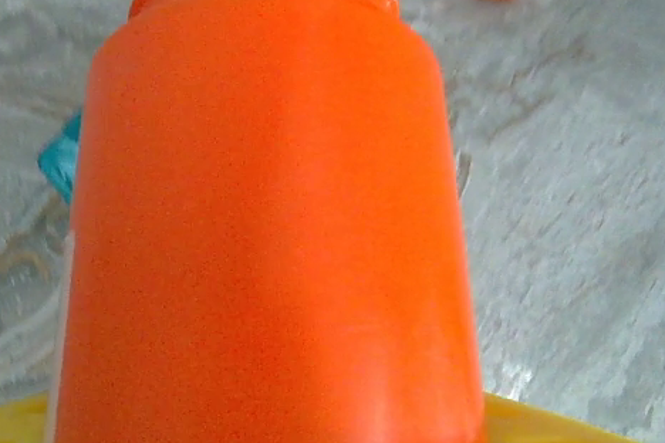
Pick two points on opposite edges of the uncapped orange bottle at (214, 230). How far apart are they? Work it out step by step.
Actual span ≈ 4.8 cm
Endpoints: (73, 230), (461, 230)
Span in pixels = 461 − 73 = 388 px
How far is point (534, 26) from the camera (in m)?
0.273
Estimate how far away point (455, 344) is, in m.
0.063
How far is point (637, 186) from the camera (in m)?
0.252
